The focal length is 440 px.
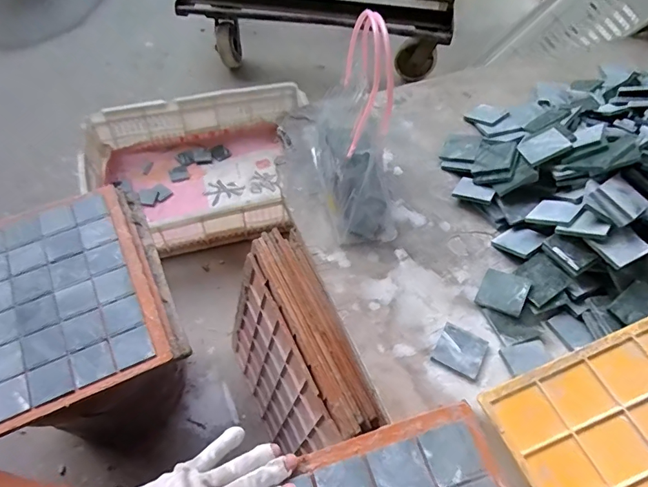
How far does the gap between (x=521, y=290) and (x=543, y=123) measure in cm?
28.0

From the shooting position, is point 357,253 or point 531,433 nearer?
point 531,433

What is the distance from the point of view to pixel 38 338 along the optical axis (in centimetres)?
54.3

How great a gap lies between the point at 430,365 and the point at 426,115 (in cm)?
39.9

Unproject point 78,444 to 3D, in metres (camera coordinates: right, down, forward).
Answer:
(-0.479, 0.392, 0.807)

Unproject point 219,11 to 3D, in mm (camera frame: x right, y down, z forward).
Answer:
(-274, -599, 1169)

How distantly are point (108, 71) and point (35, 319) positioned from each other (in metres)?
0.85

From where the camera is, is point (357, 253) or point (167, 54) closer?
point (357, 253)

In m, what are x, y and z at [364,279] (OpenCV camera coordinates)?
(0.048, 0.043, 0.516)

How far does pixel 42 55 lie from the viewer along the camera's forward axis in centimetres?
107.6

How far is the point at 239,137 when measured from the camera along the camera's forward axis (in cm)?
119.0

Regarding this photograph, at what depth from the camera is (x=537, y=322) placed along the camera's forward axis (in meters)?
0.48

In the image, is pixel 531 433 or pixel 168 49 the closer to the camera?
pixel 531 433

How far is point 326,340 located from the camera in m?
0.63

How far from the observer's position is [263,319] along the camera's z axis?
728 millimetres

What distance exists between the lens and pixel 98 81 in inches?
45.87

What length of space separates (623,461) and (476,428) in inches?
4.63

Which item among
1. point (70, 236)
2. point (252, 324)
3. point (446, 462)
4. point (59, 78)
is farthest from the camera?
point (59, 78)

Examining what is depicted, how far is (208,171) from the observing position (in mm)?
1101

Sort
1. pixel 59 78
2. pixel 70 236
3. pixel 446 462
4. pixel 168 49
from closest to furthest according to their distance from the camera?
1. pixel 446 462
2. pixel 70 236
3. pixel 59 78
4. pixel 168 49

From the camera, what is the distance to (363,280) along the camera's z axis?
0.51 m

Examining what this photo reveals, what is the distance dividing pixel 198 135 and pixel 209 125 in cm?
3.9

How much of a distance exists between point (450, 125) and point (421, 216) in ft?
0.63
